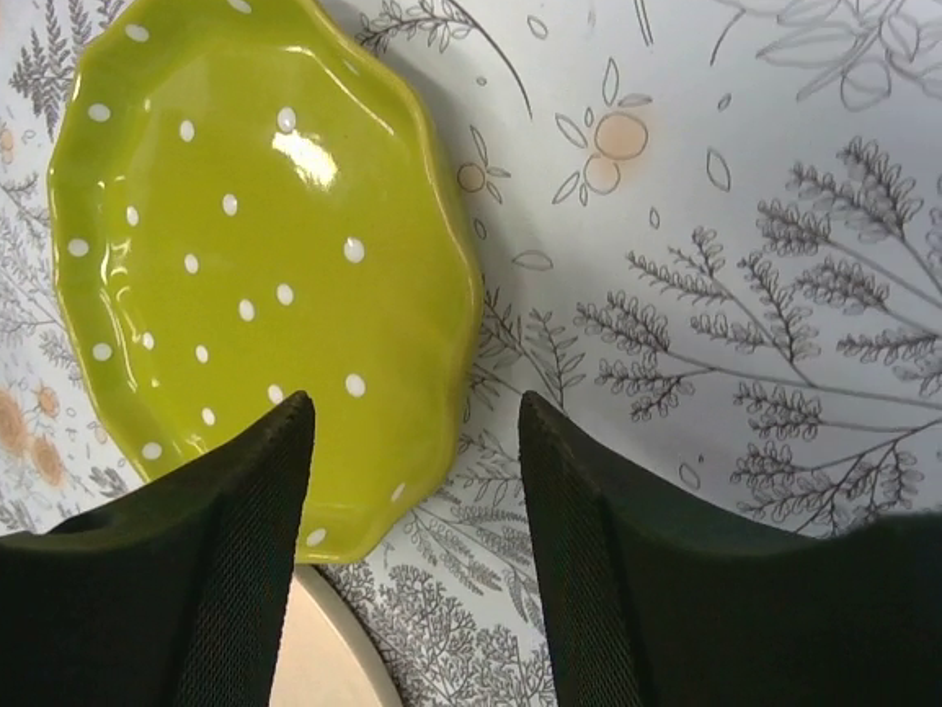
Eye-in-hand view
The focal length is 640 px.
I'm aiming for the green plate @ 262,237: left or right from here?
Left, no doubt.
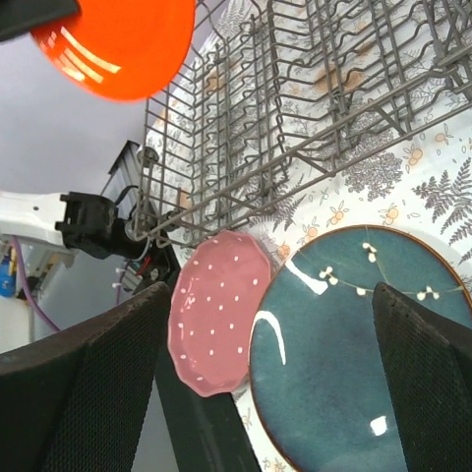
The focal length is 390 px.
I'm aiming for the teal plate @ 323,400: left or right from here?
Right, no doubt.
